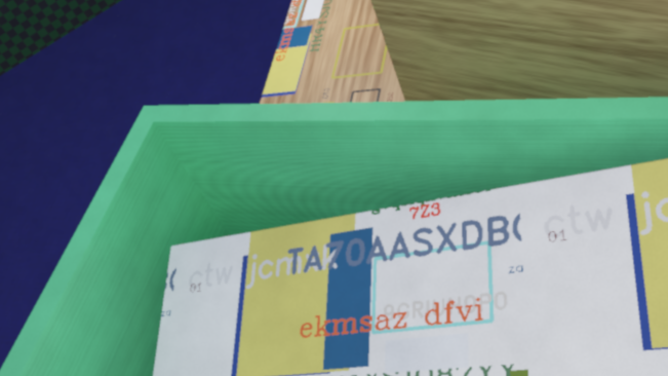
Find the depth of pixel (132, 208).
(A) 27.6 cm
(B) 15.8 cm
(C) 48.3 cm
(C)
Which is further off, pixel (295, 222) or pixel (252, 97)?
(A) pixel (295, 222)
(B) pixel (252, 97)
(B)
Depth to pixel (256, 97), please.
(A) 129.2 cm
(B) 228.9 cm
(B)
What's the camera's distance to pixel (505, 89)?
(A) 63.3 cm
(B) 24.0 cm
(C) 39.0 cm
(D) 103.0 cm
(A)
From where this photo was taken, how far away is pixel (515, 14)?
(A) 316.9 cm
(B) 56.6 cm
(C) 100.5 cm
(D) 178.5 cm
(B)
